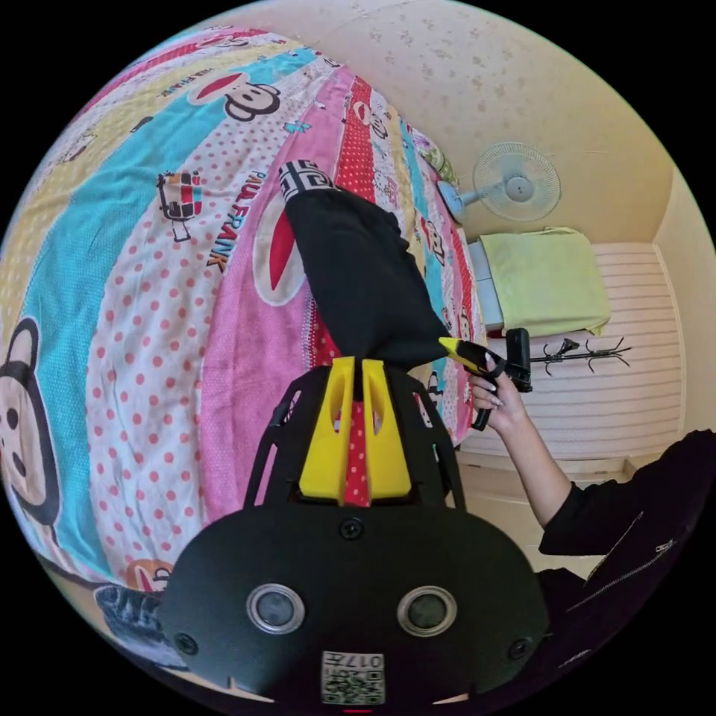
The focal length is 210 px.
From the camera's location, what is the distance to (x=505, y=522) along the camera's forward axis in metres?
0.987

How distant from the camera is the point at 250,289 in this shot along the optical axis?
197 millimetres

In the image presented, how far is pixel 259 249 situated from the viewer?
0.670ft

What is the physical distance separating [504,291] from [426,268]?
1530 mm

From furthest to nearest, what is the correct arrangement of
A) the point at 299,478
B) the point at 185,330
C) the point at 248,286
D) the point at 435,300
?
the point at 435,300 > the point at 248,286 > the point at 185,330 > the point at 299,478

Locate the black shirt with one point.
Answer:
[359, 275]

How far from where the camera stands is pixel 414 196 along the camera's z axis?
56.7 cm

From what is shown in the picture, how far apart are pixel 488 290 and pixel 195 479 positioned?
2114 millimetres

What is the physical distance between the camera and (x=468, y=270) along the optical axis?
851 mm

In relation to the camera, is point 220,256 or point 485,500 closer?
point 220,256

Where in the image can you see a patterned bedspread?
(135,297)

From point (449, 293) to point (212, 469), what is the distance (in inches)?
29.15

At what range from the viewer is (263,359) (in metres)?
0.200

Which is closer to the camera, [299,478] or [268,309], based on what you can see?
[299,478]

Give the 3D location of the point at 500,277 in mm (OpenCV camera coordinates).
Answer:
(1261, -801, 1557)

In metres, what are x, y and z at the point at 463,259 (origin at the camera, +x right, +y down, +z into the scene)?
(0.478, -0.490, 0.836)

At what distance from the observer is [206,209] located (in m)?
0.158

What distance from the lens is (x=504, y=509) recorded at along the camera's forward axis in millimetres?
1116

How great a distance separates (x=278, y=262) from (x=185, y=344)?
13.9 centimetres
